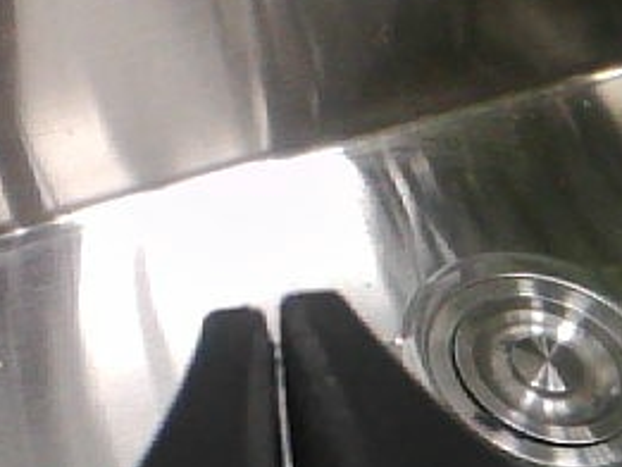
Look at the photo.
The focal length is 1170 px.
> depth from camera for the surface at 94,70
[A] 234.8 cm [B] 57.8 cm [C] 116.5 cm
[B] 57.8 cm
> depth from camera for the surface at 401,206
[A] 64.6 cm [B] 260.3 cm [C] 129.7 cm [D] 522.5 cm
[A] 64.6 cm
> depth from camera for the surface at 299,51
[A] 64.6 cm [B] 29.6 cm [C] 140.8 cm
[A] 64.6 cm
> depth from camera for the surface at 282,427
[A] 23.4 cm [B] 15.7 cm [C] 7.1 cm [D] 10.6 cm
[D] 10.6 cm
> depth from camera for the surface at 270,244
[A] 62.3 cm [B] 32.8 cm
[A] 62.3 cm
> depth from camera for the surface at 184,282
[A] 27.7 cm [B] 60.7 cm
[B] 60.7 cm
